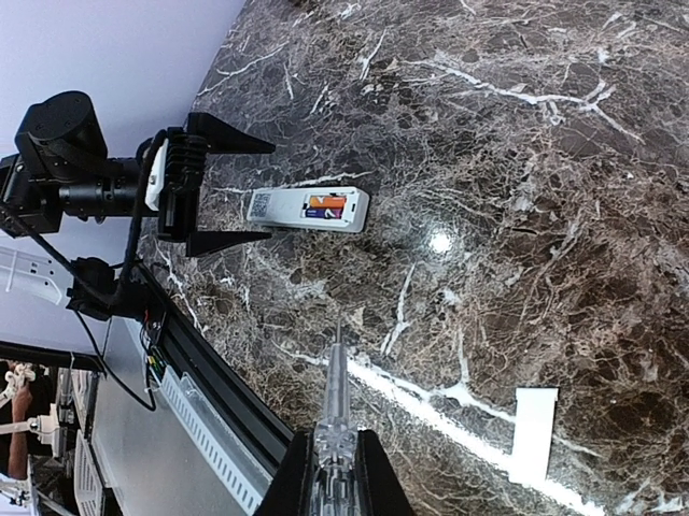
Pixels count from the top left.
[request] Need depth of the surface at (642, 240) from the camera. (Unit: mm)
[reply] 166mm
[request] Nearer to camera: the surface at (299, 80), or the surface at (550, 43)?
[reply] The surface at (550, 43)
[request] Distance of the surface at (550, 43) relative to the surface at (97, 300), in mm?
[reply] 626mm
